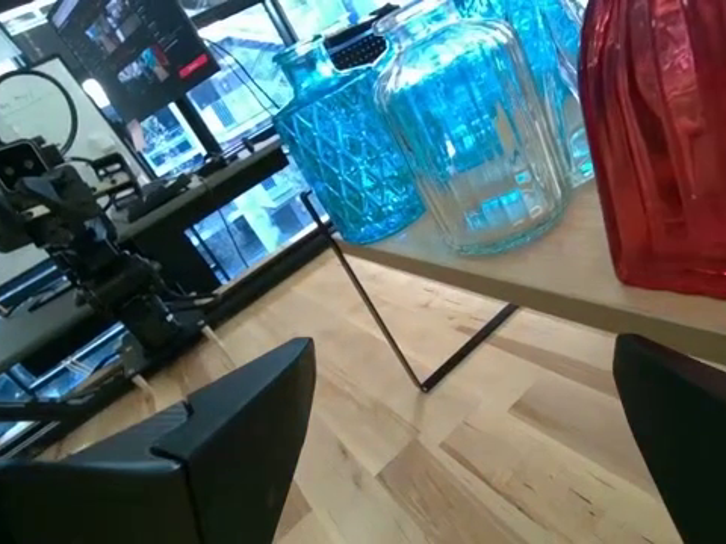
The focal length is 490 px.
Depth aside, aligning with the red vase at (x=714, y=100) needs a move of 5.2 cm right and 5.3 cm up.
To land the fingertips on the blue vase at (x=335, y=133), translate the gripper 5.5 cm left, 3.3 cm up and 16.9 cm forward.
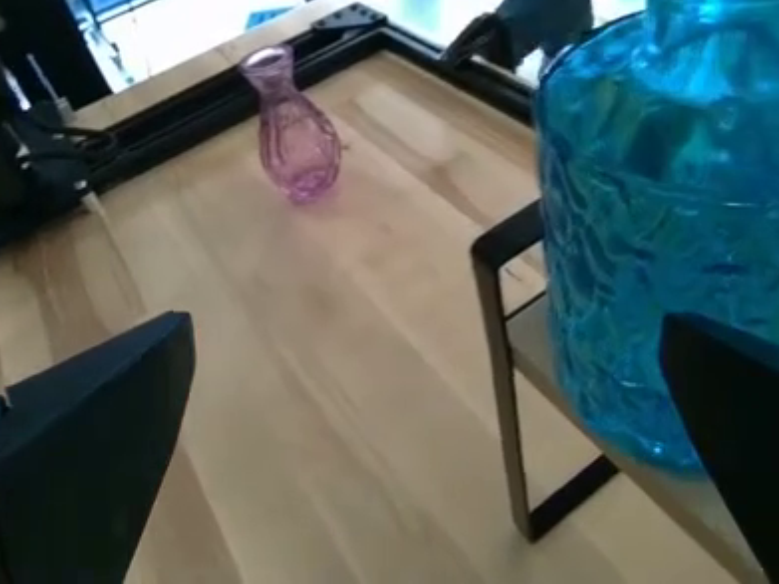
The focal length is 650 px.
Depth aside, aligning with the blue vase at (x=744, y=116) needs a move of 4.5 cm right and 3.7 cm up.
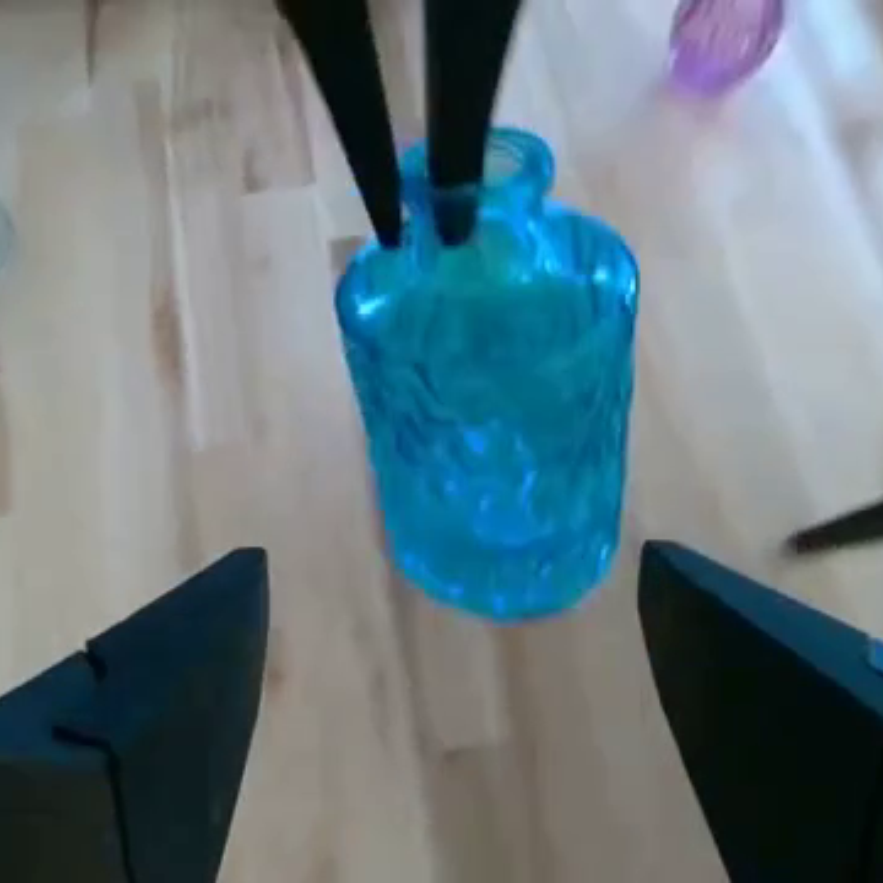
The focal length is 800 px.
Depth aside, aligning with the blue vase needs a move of 1.0 cm right and 2.4 cm up.
